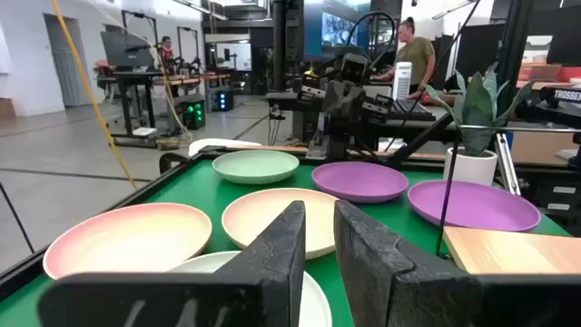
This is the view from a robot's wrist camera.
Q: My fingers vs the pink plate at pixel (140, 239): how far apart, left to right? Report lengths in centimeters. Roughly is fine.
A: Left: 23 cm.
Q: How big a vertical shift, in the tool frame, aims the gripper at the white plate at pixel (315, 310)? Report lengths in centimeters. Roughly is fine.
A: Down: 17 cm.
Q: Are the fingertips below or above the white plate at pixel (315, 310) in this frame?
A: Above.
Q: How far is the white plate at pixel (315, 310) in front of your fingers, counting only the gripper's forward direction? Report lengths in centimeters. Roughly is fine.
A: 12 cm.
